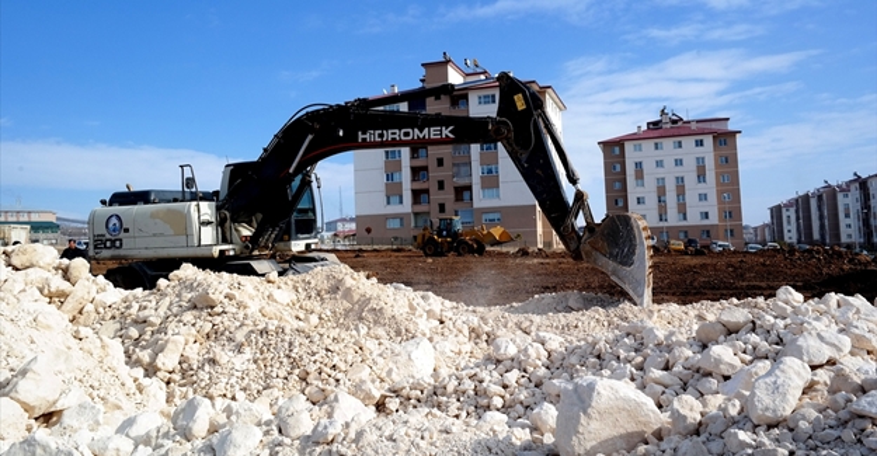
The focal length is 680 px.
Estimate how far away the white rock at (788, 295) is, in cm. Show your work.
Endpoints: (776, 290), (804, 302)
Real size ≈ 31.0 cm
Apparent size = √((804 - 776)² + (302 - 290)²) = 30 px
Depth = focal length · real size / apparent size = 680 · 31.0 / 30 = 702.7 cm
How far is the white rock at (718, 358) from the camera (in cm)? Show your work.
Endpoints: (698, 364), (743, 364)
Real size ≈ 30.1 cm
Apparent size = 743 - 698 = 45 px
Depth = focal length · real size / apparent size = 680 · 30.1 / 45 = 454.8 cm
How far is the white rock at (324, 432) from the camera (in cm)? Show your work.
Endpoints: (311, 431), (341, 431)
Real size ≈ 18.8 cm
Apparent size = 341 - 311 = 30 px
Depth = focal length · real size / apparent size = 680 · 18.8 / 30 = 426.1 cm
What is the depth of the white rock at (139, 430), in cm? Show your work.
Endpoints: (117, 428), (159, 428)
Real size ≈ 29.5 cm
Apparent size = 159 - 117 = 42 px
Depth = focal length · real size / apparent size = 680 · 29.5 / 42 = 477.6 cm
